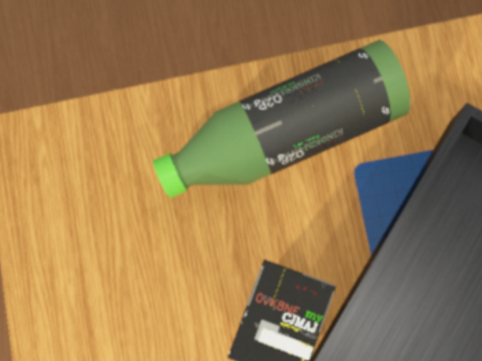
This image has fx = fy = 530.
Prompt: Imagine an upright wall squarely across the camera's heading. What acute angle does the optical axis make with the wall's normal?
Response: 76 deg.

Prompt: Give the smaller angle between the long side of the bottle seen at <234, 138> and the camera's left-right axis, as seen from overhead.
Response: 23 deg.

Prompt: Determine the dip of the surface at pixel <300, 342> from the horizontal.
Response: 0 deg.

